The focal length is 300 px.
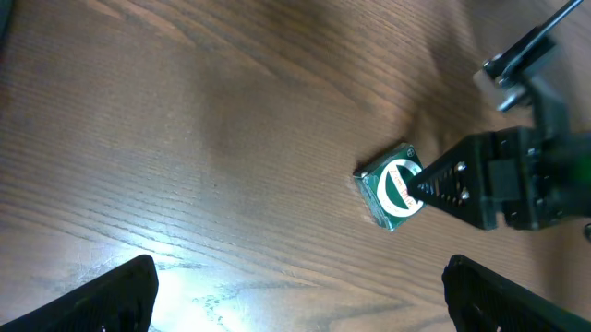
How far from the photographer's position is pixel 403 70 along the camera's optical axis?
1.039ft

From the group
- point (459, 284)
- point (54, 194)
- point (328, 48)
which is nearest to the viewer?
point (459, 284)

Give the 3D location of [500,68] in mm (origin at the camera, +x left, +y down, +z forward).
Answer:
(-152, -74, 223)

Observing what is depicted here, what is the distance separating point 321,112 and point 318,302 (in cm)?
18.4

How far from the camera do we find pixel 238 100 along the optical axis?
0.27 m

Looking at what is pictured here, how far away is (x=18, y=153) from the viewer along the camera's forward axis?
0.723 ft

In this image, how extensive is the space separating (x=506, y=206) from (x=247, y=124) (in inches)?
8.10

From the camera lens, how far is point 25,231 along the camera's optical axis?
222 millimetres

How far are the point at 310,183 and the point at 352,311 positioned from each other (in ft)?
0.45

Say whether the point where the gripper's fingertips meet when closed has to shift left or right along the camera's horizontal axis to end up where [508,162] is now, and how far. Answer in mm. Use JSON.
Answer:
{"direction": "right", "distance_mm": 134}

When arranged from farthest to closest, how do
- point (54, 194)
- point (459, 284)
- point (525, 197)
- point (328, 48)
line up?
point (328, 48) → point (54, 194) → point (525, 197) → point (459, 284)

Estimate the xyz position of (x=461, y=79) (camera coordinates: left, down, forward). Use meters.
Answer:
(-0.186, -0.099, 0.339)

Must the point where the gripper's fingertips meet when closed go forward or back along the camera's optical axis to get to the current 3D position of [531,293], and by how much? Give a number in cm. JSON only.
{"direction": "back", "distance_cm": 2.8}

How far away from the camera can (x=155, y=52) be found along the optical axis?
247mm

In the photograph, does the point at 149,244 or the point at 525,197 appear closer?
the point at 525,197

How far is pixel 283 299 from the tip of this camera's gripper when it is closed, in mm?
207

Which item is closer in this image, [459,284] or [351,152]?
[459,284]

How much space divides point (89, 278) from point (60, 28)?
196 millimetres

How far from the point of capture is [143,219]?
0.24m

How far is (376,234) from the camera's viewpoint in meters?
0.31

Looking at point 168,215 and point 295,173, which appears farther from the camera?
point 295,173

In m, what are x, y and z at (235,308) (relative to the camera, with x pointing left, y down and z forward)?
(0.056, 0.127, 0.268)

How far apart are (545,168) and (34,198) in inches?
14.05

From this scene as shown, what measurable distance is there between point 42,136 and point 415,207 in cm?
32.0

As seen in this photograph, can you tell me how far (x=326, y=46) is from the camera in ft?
0.95

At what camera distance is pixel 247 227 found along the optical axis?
270 mm

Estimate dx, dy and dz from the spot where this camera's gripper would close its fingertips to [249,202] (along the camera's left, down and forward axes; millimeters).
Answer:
(42, -1, 176)
